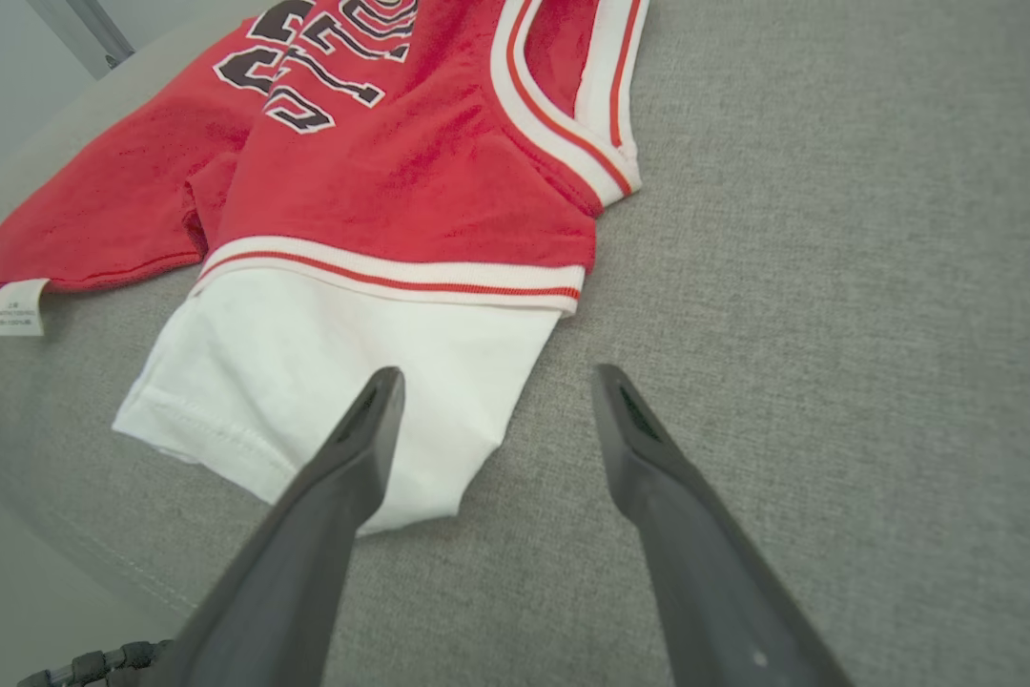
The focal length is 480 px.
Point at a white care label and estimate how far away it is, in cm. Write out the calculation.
Location: (14, 321)
Edge pixels: (17, 281), (17, 335)
Size in the image = 335 - 281 = 54 px
True size ≈ 2.7 cm
Depth = focal length · true size / size in the image = 480 · 2.7 / 54 = 24.0 cm
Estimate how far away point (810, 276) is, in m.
0.14
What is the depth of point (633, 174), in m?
0.17
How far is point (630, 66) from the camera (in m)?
0.21
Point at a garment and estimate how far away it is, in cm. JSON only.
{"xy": [429, 168], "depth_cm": 19.6}
